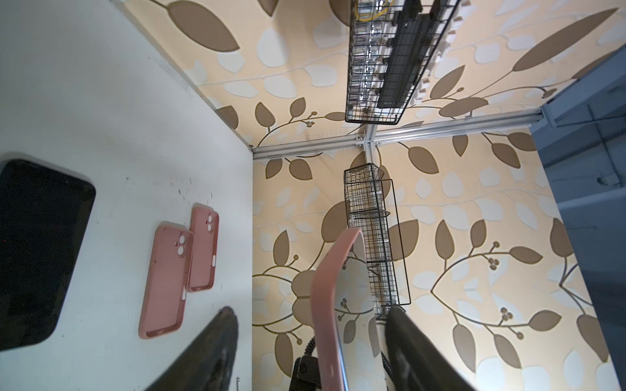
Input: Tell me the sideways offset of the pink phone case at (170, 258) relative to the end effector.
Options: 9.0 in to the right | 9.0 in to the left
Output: 9.0 in to the left
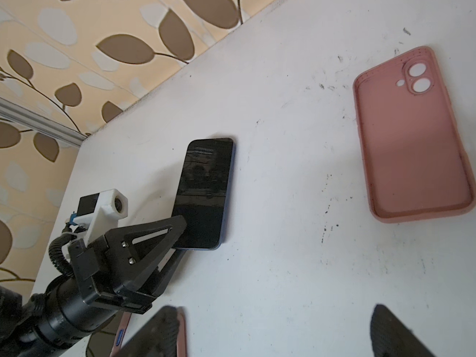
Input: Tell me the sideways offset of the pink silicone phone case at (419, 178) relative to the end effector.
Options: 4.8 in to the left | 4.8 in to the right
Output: 4.8 in to the right
